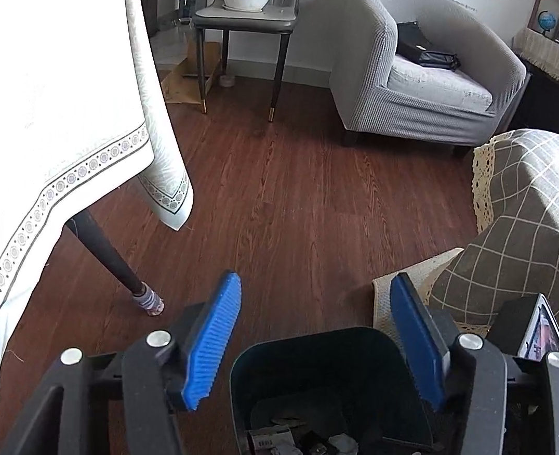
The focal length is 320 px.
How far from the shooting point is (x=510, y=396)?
60 mm

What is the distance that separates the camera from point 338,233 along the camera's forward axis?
902 mm

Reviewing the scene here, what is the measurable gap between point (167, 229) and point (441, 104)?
3.328 ft

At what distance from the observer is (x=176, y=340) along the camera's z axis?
8.3 centimetres

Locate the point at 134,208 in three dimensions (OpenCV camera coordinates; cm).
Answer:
(-43.7, -4.7, 88.8)

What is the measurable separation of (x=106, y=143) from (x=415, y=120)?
42.09 inches

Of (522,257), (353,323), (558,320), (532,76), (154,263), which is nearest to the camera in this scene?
(558,320)

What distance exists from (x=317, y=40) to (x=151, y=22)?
159.0cm

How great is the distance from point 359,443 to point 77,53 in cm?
70.1

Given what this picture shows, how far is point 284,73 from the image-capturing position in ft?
5.146

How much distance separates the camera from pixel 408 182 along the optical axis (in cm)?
109.9

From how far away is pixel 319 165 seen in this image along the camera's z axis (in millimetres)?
1113

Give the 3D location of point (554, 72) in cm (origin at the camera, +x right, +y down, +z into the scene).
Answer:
(131.0, -72.0, 96.3)

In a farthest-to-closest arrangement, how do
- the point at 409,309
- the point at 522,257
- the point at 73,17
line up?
the point at 522,257
the point at 73,17
the point at 409,309

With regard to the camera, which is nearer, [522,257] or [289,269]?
[522,257]

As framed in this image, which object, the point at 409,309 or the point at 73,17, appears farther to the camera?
the point at 73,17

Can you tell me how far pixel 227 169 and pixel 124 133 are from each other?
2.501ft

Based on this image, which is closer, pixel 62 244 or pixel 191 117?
pixel 62 244

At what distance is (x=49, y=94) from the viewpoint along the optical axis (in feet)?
0.641

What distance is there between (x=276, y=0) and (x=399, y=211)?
107.8cm

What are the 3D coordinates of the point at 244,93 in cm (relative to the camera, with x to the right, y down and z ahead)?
(-18.0, -64.7, 146.5)

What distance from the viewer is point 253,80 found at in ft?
5.213

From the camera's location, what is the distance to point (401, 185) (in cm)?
108.5
